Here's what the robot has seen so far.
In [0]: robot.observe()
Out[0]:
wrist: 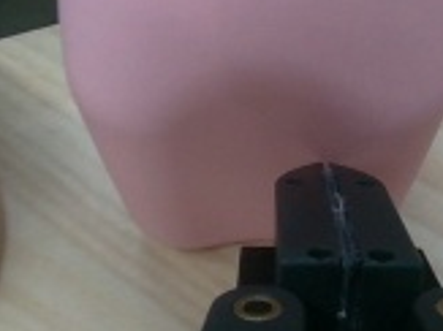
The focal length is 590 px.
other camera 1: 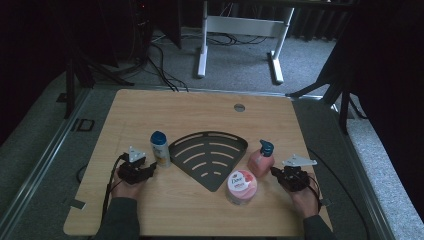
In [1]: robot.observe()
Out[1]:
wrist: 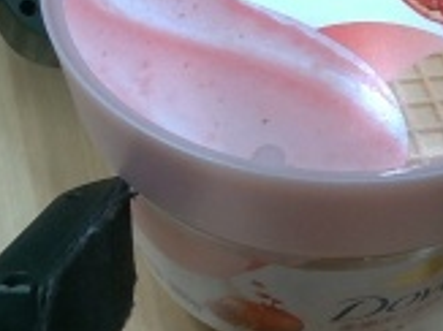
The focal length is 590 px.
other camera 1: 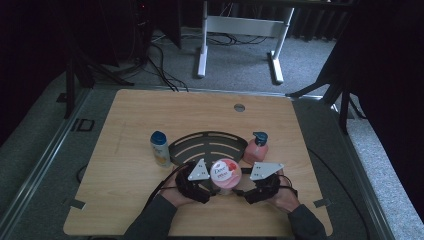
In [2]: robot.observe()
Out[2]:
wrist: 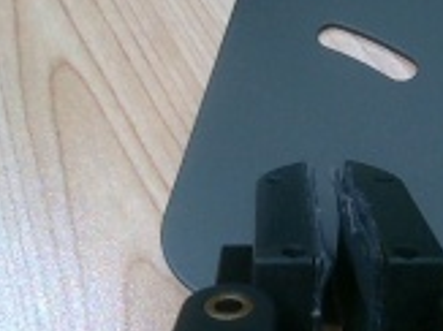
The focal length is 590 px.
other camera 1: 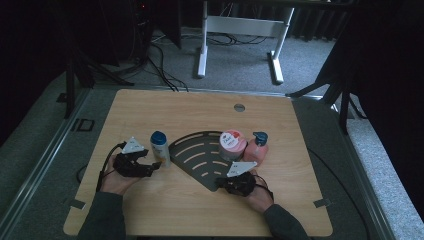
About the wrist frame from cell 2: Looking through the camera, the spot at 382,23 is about 144 mm away.
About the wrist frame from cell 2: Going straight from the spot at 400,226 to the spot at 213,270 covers 45 mm.
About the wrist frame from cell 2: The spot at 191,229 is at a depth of 119 mm.
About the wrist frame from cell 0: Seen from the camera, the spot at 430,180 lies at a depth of 158 mm.
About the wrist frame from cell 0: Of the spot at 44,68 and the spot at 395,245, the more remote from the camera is the spot at 44,68.
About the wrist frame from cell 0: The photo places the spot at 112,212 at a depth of 158 mm.
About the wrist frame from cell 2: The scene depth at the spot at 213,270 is 112 mm.
